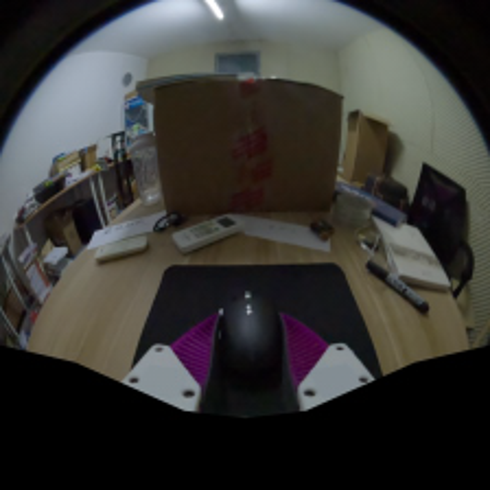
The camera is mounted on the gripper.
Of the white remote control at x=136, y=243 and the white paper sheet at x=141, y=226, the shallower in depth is the white remote control.
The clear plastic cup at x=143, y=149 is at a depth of 42.6 cm.
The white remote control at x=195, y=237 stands 1.7 cm high.
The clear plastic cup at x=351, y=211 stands 5.1 cm high.
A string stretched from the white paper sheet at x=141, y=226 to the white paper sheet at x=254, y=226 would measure 26.4 cm.
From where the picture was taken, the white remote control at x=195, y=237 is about 32.9 cm away.
